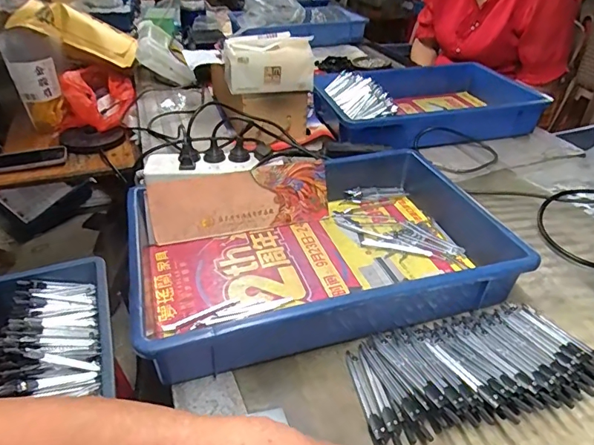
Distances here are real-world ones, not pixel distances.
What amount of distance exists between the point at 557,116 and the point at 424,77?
4.122 feet

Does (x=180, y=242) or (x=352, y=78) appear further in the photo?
(x=352, y=78)

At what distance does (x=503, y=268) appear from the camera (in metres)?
0.470

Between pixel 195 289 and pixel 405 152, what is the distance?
1.207ft

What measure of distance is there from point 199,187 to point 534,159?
1.982ft

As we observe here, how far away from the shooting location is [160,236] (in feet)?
1.929

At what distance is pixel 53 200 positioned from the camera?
1617 mm

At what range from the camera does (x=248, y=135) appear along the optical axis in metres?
0.819

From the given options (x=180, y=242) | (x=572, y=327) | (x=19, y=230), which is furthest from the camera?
(x=19, y=230)

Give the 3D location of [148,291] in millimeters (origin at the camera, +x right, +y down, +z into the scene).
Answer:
(-172, 80, 521)

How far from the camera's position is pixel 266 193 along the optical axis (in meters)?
0.620

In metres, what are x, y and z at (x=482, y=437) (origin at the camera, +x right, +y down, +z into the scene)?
(0.164, 0.190, 0.396)

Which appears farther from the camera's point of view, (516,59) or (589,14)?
(589,14)

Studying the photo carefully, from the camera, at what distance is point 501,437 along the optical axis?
397 millimetres

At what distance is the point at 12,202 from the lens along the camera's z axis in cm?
159.1

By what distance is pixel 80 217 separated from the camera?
64.91 inches

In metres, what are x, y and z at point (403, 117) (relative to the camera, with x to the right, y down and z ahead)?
(0.190, -0.187, 0.797)

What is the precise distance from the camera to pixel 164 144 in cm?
81.0

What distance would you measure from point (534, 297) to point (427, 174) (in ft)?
0.755

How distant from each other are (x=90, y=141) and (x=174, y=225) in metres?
0.577

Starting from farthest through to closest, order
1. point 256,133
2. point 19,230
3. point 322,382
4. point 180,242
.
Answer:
point 19,230
point 256,133
point 180,242
point 322,382

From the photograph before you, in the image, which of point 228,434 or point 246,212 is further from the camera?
point 246,212

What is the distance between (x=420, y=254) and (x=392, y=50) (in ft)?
3.655
